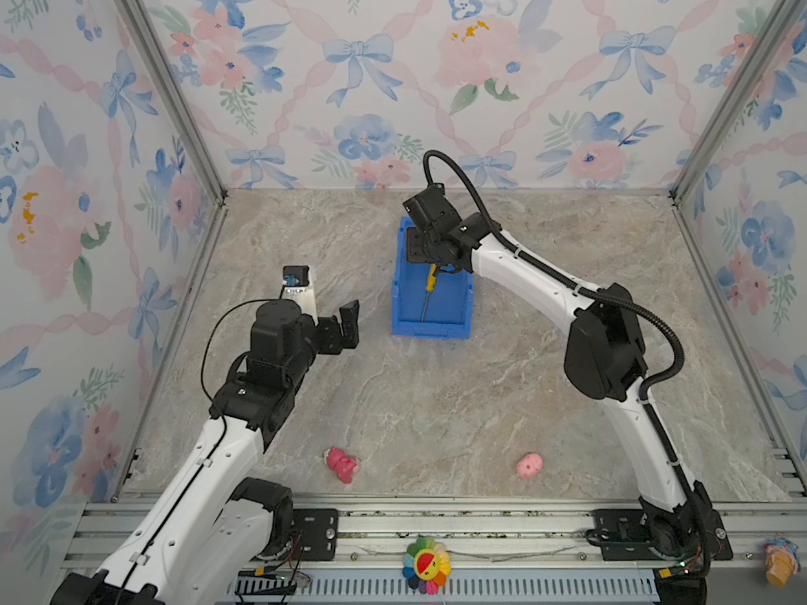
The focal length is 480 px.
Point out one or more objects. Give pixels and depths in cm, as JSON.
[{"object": "dark pink toy", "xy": [344, 466], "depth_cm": 79.0}, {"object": "aluminium rail frame", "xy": [346, 553], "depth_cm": 74.5}]
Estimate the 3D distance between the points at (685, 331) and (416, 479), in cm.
61.0
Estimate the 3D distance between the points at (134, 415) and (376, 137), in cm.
76.0
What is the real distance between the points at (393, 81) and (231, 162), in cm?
46.4
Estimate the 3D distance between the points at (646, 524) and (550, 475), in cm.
15.3
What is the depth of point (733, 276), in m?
1.056
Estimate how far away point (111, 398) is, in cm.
83.3
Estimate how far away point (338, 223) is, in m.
1.160
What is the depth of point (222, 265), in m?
1.092
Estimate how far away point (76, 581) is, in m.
0.406
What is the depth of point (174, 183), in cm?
107.6
